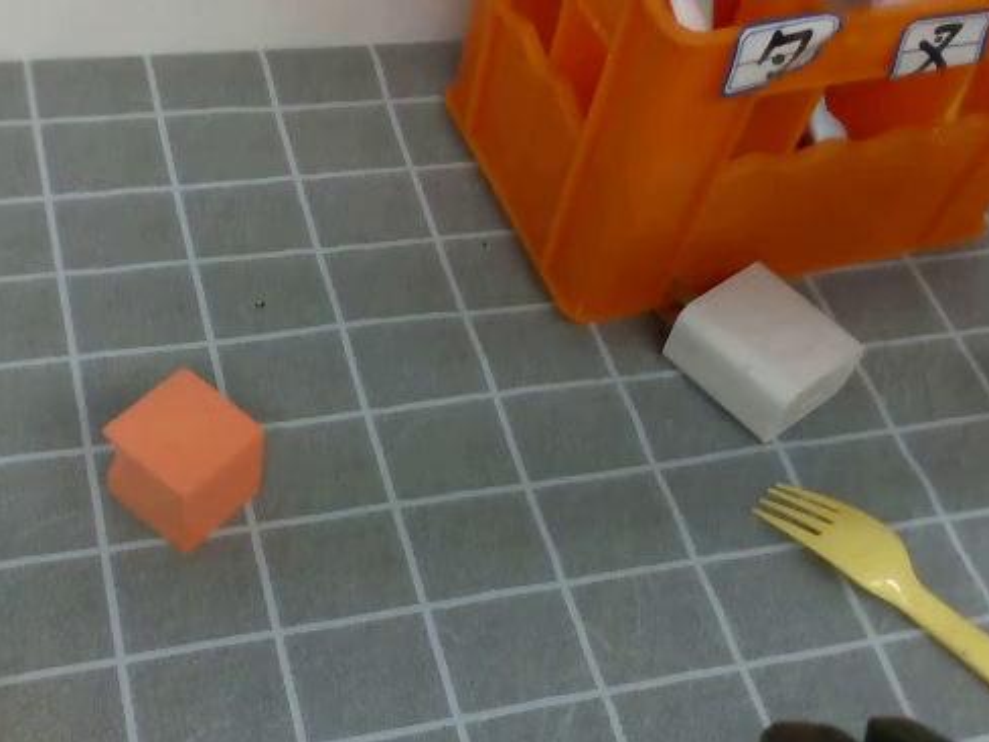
the white block width (real): 0.062m
the white block depth estimate: 0.446m
